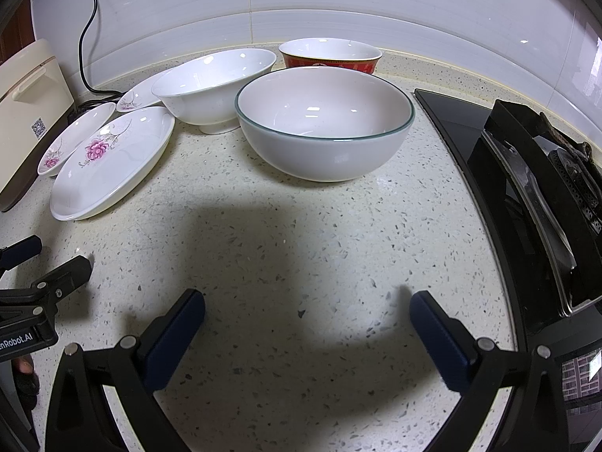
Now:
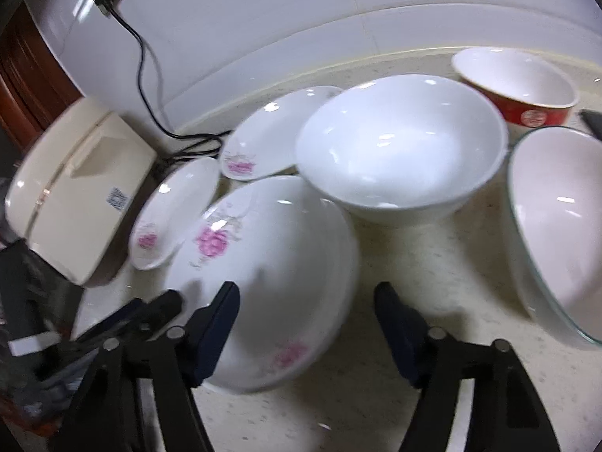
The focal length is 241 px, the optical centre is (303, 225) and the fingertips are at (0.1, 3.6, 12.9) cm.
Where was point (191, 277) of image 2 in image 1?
[76, 173]
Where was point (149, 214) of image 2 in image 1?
[58, 142]
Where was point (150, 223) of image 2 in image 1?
[56, 151]
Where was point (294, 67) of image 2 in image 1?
[190, 46]
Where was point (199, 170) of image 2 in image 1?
[102, 111]
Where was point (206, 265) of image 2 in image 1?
[87, 165]
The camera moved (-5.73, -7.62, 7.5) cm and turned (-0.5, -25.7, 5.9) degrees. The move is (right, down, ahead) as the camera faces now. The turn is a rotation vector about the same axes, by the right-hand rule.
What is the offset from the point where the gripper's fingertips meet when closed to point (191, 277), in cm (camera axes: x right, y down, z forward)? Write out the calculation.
Same point in image 1: (76, 173)
Lens distortion: too large to triangulate
Depth ~ 16.2 cm
Right of the camera ~ -8.3 cm
Down from the camera ~ 3.9 cm
From the fingertips = (right, down, depth) - fingertips = (-8.3, 3.9, 16.2) - (0.1, 3.6, 12.9) = (-8.4, 0.3, 3.3) cm
Between the fingers? no
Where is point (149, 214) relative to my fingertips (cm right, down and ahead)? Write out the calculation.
Same point in image 1: (58, 142)
Lens distortion: too large to triangulate
Depth ~ 26.1 cm
Right of the camera ~ -19.6 cm
Down from the camera ~ -1.4 cm
From the fingertips = (right, down, depth) - fingertips = (-19.6, -1.4, 26.1) - (0.1, 3.6, 12.9) = (-19.7, -5.0, 13.2) cm
Between the fingers? no
